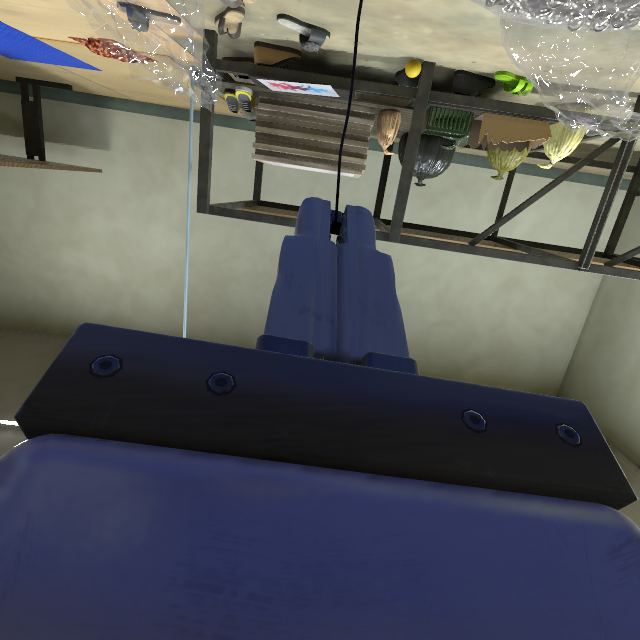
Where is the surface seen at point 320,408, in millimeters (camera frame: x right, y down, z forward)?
(0, 14, 62)

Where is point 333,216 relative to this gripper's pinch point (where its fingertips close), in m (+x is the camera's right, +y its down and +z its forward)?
(0.001, -0.005, -0.008)

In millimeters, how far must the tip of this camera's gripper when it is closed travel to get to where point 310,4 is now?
1595

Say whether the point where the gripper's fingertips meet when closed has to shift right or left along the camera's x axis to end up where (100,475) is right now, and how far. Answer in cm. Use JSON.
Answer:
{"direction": "left", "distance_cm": 3.1}

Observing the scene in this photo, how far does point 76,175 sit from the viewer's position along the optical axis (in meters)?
4.38

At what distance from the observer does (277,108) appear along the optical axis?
205.0 centimetres

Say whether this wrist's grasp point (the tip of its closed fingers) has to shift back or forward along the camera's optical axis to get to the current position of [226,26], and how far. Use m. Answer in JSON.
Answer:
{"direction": "forward", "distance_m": 1.447}

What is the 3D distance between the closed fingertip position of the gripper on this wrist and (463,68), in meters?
2.02

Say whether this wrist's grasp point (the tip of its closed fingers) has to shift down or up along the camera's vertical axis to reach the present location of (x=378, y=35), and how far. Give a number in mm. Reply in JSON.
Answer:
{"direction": "up", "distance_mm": 1080}

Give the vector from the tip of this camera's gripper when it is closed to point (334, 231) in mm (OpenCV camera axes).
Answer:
(1, 1, -9)

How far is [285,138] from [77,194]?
3.52 meters

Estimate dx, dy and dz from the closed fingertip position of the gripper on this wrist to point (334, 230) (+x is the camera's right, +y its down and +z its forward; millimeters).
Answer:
(1, 0, -9)

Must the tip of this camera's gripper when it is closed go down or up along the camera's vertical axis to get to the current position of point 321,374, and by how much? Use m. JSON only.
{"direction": "down", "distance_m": 0.043}

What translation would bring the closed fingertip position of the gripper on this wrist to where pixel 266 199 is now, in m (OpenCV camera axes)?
(-0.625, -1.366, 4.341)

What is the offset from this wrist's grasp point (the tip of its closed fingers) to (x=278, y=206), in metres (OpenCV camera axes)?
(-0.345, -0.899, 3.028)

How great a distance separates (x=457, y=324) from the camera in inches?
197.69

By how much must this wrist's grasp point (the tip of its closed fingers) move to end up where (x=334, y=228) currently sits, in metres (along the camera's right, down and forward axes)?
(0.001, 0.000, -0.010)

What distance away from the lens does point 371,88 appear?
69.92 inches
